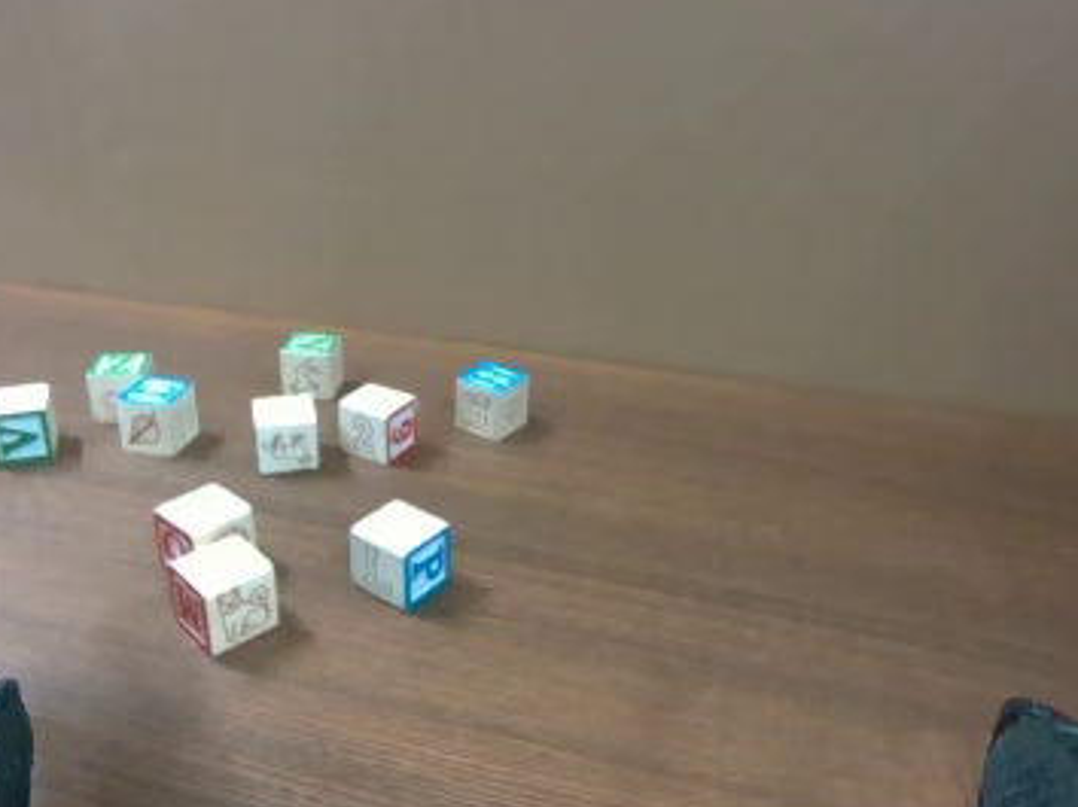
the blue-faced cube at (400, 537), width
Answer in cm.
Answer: 4.5cm
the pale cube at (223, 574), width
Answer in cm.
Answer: 4.2cm
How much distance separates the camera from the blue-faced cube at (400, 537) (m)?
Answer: 0.398m
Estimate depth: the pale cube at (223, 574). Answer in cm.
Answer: 37.2cm
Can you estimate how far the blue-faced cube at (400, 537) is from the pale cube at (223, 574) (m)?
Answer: 0.070m
